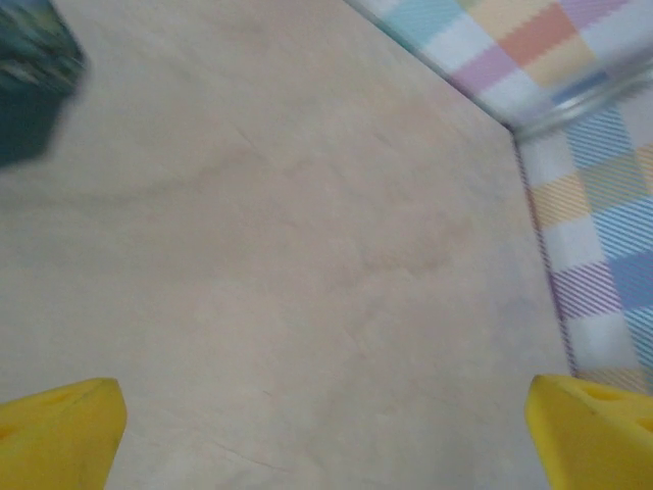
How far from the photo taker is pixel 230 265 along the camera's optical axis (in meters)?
0.274

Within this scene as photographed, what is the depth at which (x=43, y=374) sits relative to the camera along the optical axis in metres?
0.189

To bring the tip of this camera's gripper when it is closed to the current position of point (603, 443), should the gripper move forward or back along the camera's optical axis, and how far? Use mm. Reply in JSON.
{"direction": "back", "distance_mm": 23}

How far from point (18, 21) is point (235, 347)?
0.195m

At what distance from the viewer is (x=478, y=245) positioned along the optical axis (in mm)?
537

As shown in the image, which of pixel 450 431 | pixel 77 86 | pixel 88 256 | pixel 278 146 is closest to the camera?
pixel 77 86

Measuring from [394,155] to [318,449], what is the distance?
318mm

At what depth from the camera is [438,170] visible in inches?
20.58

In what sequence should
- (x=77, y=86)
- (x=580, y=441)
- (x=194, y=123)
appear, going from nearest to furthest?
(x=580, y=441) → (x=77, y=86) → (x=194, y=123)

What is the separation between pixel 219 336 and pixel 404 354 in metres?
0.188

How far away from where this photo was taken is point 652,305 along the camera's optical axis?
0.629 metres

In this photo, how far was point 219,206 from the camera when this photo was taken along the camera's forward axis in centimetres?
28.2

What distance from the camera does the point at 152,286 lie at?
23.5cm

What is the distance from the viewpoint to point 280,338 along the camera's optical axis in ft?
0.931

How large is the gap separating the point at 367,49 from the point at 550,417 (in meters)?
0.496

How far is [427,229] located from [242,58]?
0.867ft

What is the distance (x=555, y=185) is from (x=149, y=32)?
75.6 centimetres

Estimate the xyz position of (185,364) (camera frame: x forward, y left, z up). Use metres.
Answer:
(0.234, 0.079, -0.069)

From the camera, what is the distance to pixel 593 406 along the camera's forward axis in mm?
72

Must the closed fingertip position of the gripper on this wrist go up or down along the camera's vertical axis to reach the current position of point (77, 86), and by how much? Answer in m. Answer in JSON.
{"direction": "up", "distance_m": 0.102}

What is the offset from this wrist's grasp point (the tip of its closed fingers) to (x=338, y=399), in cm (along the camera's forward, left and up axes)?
(20.9, -1.2, -8.0)

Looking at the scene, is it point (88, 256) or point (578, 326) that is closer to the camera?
point (88, 256)

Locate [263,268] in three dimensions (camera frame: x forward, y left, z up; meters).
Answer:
(0.292, 0.041, -0.016)

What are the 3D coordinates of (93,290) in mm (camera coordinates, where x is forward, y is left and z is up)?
(213, 122, -24)

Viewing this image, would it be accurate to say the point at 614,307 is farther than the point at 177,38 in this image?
Yes

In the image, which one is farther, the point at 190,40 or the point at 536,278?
the point at 536,278

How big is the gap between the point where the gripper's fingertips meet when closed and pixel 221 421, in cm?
17.2
